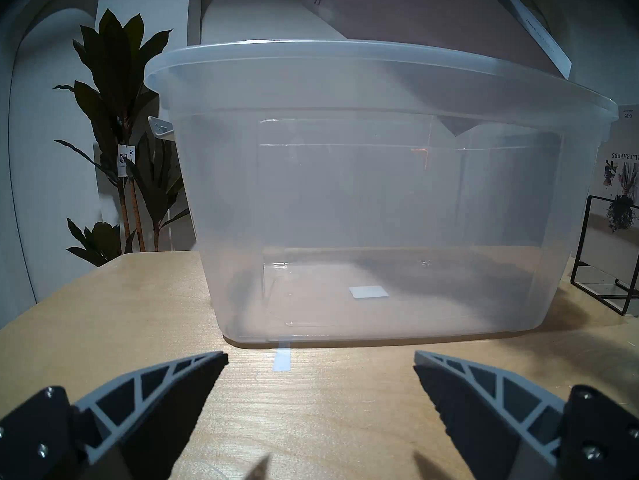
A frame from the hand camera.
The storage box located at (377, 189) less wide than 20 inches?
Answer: yes
